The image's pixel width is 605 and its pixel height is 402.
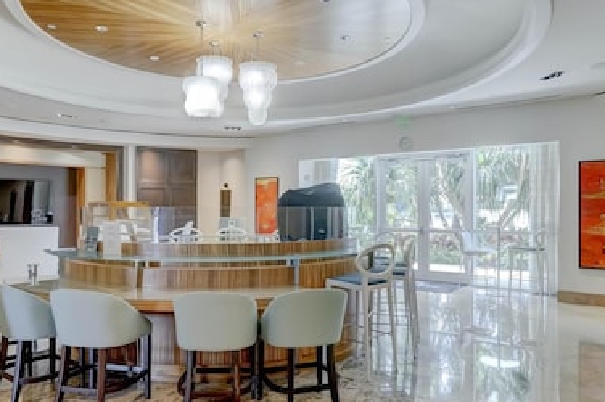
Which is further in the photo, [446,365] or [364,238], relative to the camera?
[364,238]

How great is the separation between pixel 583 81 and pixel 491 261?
10.4 feet

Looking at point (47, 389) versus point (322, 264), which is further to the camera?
point (322, 264)

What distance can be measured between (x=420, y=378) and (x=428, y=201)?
4837 millimetres

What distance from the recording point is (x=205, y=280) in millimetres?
3819

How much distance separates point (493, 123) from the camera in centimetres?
749

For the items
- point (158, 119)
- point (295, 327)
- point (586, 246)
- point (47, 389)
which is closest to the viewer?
point (295, 327)

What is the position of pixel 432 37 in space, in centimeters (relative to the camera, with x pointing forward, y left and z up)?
(456, -120, 152)

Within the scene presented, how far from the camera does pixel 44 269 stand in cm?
764

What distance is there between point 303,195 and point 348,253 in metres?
0.75

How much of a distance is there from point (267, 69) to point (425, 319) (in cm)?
357

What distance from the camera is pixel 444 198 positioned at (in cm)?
827

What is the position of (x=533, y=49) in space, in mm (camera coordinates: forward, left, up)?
(4441, -2076, 1370)

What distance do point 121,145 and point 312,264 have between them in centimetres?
671

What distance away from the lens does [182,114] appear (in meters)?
7.79

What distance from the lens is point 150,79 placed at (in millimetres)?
5991

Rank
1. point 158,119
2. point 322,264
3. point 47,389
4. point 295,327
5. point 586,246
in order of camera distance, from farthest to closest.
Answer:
point 158,119 → point 586,246 → point 322,264 → point 47,389 → point 295,327

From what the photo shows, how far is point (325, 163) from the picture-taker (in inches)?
370

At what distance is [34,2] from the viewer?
355 cm

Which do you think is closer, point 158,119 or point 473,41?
point 473,41

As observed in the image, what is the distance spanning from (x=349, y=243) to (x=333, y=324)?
6.75ft

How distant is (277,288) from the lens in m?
3.85

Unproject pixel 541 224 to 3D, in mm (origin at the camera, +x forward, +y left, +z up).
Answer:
(7152, -3454, -337)
